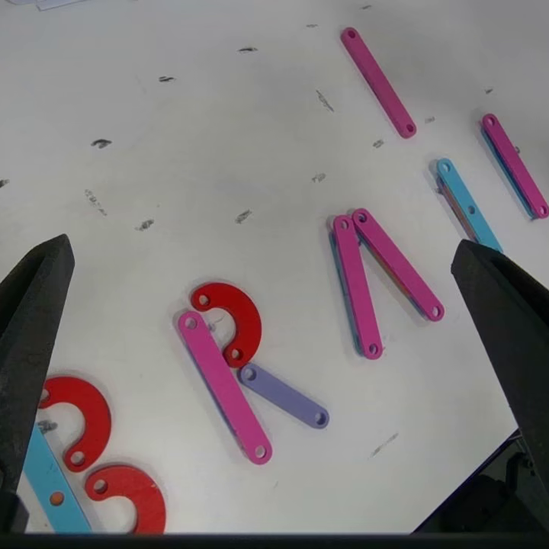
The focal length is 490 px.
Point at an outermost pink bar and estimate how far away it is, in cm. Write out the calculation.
Location: (515, 167)
Edges: (485, 115), (544, 217)
Apparent span = √((544 − 485)² + (217 − 115)²) = 118 px
True span ≈ 13.0 cm
Depth = focal length × true span ÷ apparent span = 490 × 13.0 ÷ 118 = 54.0 cm
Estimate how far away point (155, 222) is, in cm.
40.2
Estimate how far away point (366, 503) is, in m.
0.411
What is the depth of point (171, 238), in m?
0.403
